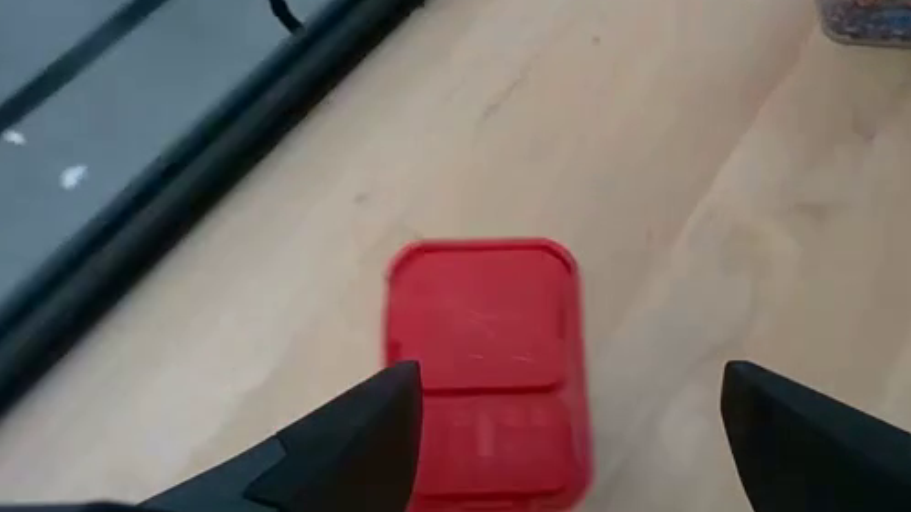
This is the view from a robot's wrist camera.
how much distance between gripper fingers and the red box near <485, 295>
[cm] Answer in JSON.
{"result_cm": 3.8}
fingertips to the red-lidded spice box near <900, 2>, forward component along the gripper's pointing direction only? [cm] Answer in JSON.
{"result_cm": 18.7}
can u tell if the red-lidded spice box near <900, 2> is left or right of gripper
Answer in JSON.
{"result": "right"}
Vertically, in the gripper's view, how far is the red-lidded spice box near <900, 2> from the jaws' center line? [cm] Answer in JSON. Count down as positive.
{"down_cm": -8.7}
